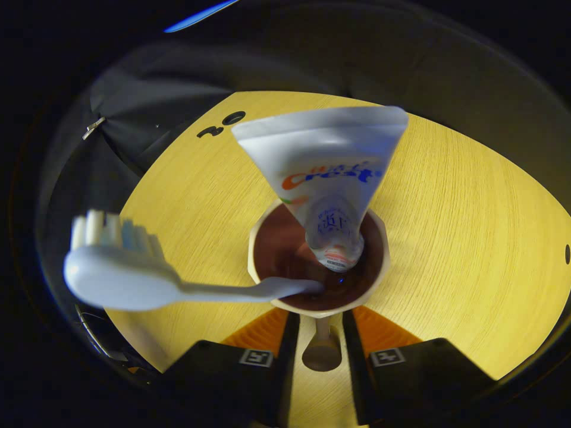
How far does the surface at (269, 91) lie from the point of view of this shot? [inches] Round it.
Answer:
14 in
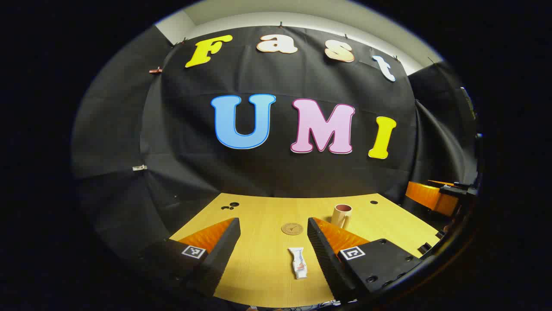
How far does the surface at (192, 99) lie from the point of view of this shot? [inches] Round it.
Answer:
23 in
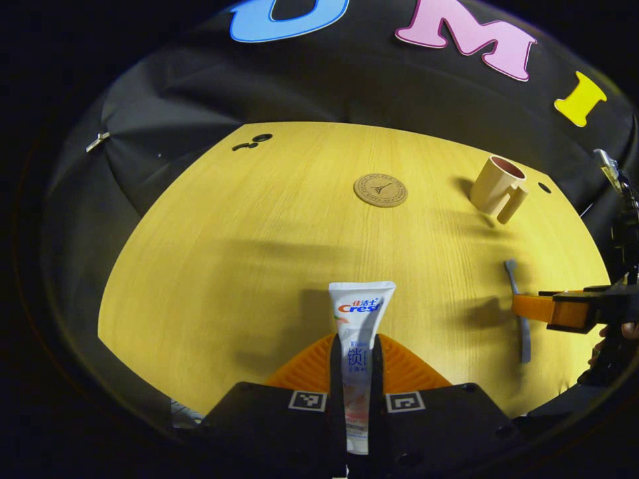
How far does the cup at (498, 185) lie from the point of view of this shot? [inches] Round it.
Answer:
9 in
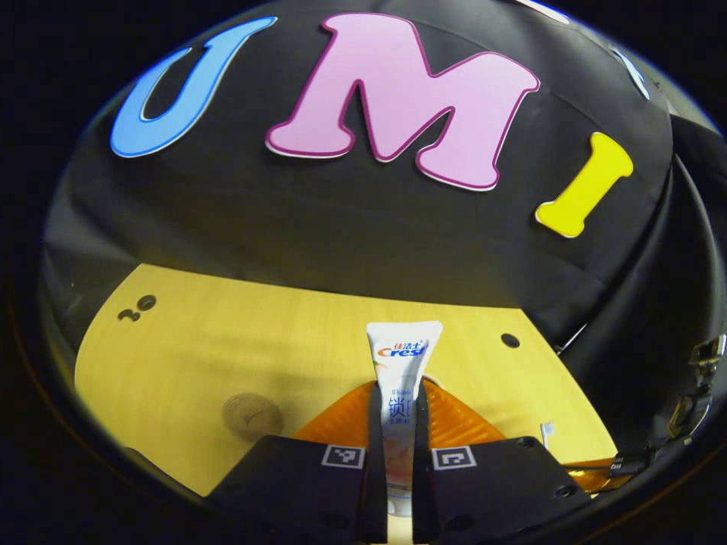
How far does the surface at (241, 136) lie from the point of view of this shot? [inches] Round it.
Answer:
11 in
